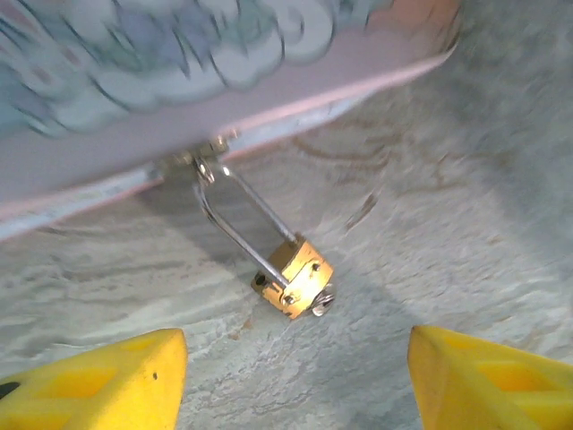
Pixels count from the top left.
less depth (the spot at pixel (249, 348) vs the table at (466, 179)):
The spot at pixel (249, 348).
camera depth of the key at (321, 303):
16.4 cm.
closer one (the tin at (179, 81), the spot at pixel (201, 292)):
The tin at (179, 81).
the spot at pixel (201, 292) ↔ the tin at (179, 81) distance:
9.7 cm.
